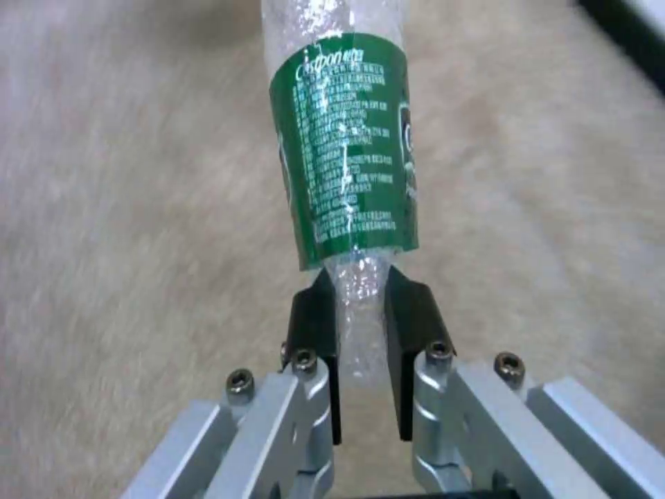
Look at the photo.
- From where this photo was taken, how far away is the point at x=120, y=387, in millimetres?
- ~271 mm
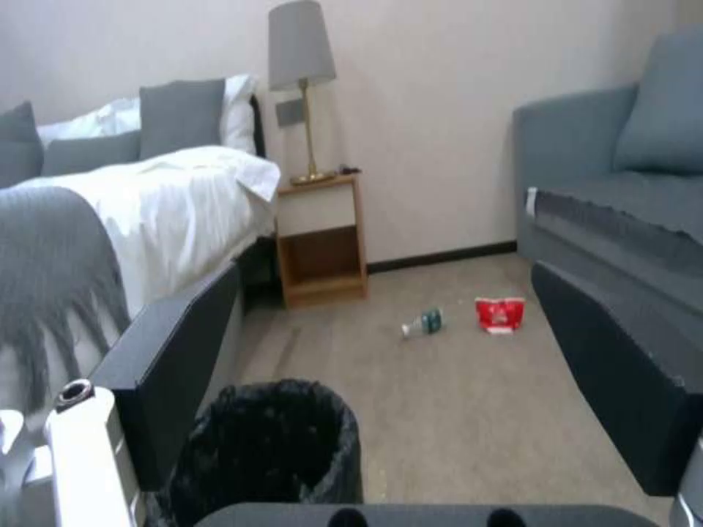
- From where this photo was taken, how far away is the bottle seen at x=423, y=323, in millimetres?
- ~1309 mm
